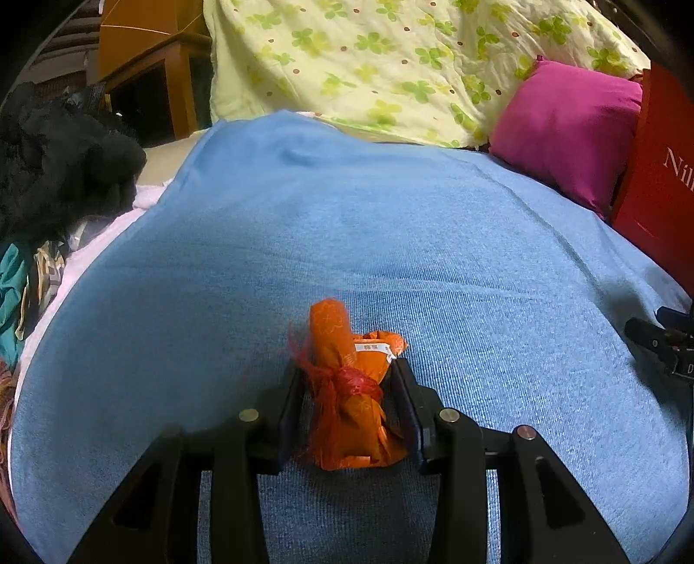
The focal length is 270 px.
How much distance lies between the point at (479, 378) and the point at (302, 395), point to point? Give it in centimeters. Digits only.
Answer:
8.4
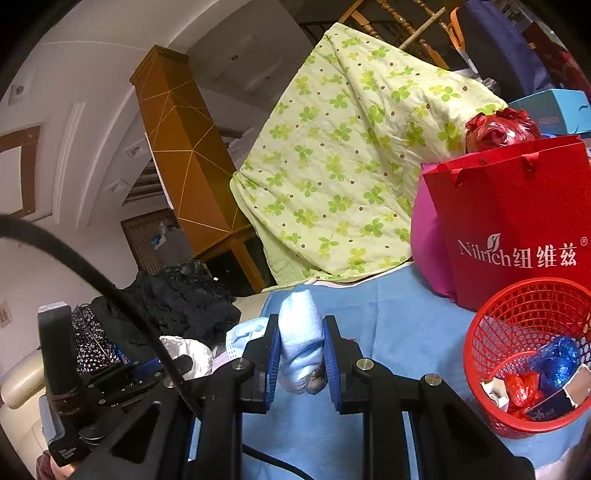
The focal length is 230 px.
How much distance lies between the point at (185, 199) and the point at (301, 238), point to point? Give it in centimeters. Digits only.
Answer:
79.3
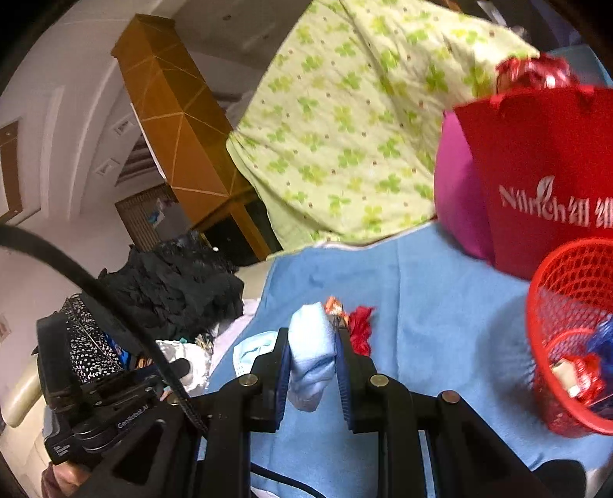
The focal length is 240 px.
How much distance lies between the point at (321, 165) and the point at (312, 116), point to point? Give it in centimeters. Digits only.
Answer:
26.0
